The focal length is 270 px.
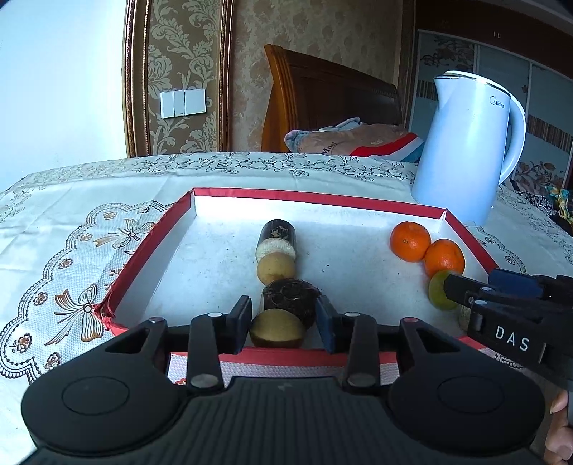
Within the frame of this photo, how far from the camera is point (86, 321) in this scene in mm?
161

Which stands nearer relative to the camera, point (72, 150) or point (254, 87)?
point (72, 150)

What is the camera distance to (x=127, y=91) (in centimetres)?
61.0

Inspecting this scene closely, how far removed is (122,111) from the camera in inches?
25.29

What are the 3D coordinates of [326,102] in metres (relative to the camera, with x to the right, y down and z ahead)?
(0.228, -0.731, 1.299)

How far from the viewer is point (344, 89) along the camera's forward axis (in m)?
1.427

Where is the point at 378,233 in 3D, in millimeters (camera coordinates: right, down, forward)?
(108, -6, 296)

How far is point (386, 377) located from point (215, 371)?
4.89 inches

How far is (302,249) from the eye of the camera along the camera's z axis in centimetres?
26.4

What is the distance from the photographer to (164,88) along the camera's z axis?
27.96 inches

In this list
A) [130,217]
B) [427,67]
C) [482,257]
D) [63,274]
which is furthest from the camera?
[427,67]

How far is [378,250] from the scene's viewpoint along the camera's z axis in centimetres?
26.8

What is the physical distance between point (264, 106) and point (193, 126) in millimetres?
420

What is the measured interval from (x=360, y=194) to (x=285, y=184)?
117mm

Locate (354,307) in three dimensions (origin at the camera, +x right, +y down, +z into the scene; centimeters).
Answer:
(5.6, 5.5, 20.3)

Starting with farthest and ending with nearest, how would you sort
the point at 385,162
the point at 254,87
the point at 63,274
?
the point at 254,87
the point at 385,162
the point at 63,274

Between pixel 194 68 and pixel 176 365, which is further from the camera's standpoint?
pixel 194 68

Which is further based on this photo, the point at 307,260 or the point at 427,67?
the point at 427,67

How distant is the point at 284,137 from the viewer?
1096 mm

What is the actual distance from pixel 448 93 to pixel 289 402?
43.3 centimetres

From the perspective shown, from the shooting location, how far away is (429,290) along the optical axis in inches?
8.19

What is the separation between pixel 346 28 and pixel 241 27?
37.20 inches

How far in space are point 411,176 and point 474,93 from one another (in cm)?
25.7
